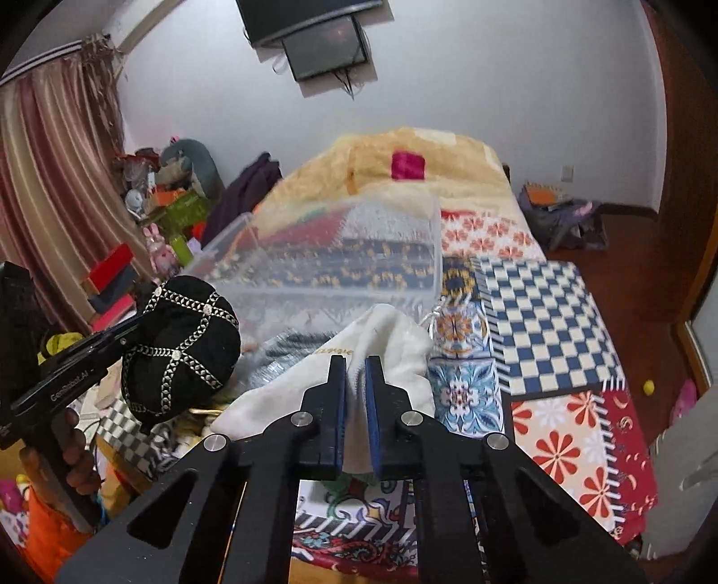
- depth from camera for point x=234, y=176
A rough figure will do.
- Roughly 161 cm from the viewpoint.
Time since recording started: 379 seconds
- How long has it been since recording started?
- It has been 379 seconds since recording started.
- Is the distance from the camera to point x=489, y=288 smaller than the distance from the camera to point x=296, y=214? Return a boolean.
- True
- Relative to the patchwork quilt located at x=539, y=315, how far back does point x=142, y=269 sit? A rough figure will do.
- It's 126 cm farther away.
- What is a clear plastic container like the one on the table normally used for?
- It is normally used for storing and organizing things.
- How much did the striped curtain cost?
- The photo can't tell that.
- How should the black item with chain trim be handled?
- Grip it gently, without snagging the chains.
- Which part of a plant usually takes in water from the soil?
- The roots.
